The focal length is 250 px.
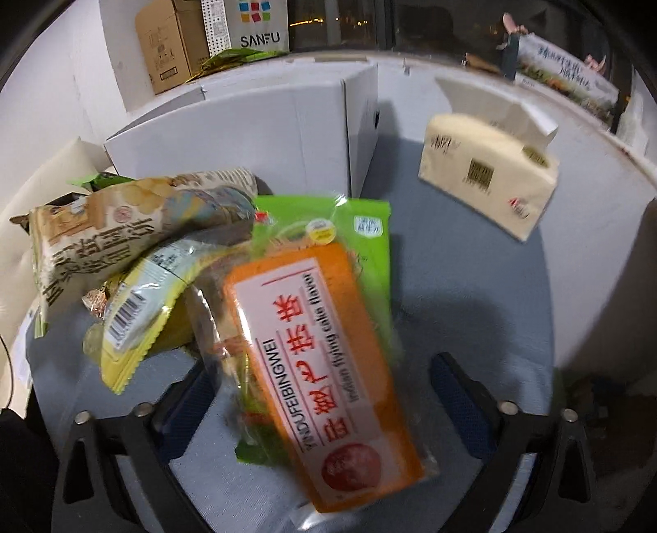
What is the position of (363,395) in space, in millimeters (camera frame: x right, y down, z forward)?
(16, 45, 94)

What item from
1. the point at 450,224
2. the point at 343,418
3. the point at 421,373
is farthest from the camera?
the point at 450,224

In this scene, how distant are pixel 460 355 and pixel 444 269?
0.068 meters

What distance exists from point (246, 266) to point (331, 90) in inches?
4.61

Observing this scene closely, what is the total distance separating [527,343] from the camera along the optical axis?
13.2 cm

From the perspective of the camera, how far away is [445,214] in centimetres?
21.1

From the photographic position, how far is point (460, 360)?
0.442ft

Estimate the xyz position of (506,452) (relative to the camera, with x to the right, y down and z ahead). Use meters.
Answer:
(0.051, 0.047, 0.044)

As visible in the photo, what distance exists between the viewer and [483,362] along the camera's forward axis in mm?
131

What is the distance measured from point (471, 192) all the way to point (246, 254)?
0.210m

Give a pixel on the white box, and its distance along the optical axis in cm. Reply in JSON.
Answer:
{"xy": [246, 135], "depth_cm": 16.0}

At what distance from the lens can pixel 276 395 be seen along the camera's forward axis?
3.56 inches

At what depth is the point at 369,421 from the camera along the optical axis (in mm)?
92

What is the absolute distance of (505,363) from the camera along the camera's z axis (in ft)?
0.419

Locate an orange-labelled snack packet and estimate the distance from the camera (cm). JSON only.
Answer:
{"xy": [325, 369], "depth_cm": 9.4}

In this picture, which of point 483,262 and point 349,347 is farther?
point 483,262

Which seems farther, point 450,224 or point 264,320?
point 450,224

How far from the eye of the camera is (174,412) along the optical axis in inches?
2.62

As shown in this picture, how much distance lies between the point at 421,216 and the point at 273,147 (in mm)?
140
